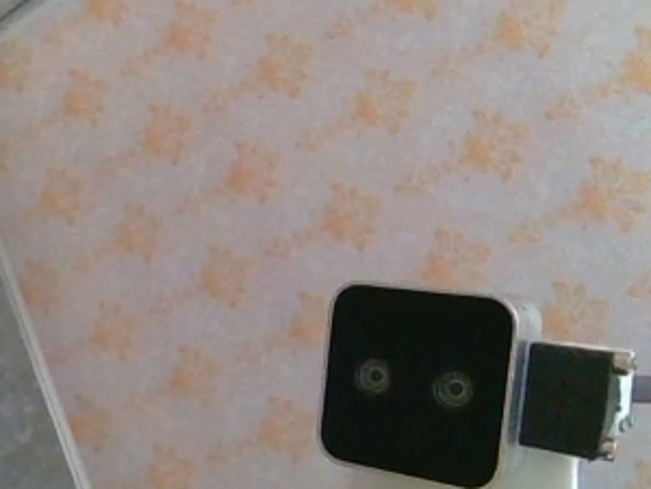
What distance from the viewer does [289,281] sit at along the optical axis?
2.397 feet

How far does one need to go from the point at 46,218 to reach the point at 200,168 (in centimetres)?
17.2

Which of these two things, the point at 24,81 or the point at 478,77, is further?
the point at 24,81

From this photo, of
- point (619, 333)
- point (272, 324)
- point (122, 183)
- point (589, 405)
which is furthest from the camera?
point (122, 183)

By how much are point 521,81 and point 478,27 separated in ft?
0.18

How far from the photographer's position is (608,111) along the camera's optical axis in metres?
0.66

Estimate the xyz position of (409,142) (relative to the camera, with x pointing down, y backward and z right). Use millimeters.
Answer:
(-80, -705, 63)

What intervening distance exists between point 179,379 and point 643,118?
0.42 metres

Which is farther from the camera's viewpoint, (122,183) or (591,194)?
(122,183)

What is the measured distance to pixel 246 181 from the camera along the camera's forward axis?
74.5 cm

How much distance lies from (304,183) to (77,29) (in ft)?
0.91

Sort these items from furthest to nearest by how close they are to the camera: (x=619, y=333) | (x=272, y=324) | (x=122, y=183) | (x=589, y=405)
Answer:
(x=122, y=183)
(x=272, y=324)
(x=619, y=333)
(x=589, y=405)

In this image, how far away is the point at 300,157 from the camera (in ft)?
2.40

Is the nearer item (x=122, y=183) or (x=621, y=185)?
(x=621, y=185)

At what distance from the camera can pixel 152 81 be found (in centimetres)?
77.5

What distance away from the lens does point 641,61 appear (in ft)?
2.16

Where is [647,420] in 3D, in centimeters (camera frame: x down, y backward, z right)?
(12.9, -65.3, 23.0)

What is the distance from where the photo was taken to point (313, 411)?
0.72 metres

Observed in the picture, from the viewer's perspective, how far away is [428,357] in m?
0.19

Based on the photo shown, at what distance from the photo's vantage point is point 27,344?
0.71 m

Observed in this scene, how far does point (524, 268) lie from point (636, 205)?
0.09 m

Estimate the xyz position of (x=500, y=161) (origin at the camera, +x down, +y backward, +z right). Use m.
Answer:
(-0.061, -0.685, 0.129)

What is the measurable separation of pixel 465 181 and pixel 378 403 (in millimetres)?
514
